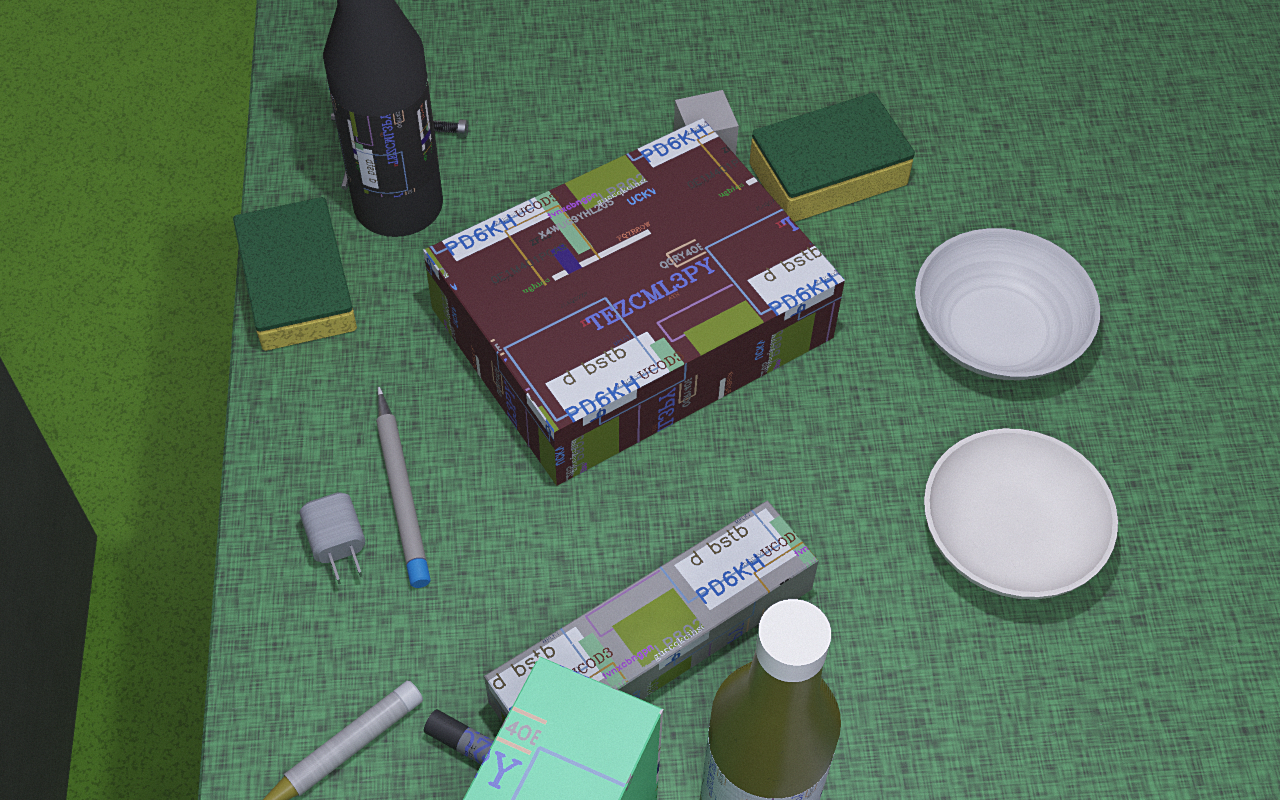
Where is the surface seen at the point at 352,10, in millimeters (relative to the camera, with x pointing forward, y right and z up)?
(944, -164, 222)

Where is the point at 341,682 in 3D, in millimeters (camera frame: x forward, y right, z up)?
(919, -165, -157)

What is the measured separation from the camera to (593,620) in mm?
901

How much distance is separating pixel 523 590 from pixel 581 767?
0.23m

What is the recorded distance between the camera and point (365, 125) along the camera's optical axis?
100.2 centimetres

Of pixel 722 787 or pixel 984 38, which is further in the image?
pixel 984 38

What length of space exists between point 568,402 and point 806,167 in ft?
0.84

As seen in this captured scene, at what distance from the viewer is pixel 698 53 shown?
118.7 centimetres

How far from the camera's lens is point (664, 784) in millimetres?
890

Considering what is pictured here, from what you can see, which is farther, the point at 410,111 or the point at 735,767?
the point at 410,111

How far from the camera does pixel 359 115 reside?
1.00 meters

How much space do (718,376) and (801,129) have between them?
20.4 centimetres

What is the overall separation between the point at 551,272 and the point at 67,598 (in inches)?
39.02

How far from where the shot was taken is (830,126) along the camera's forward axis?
3.629ft

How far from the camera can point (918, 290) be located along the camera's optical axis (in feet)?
3.39

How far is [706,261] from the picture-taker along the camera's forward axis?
1006 mm

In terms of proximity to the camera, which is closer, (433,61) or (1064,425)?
(1064,425)
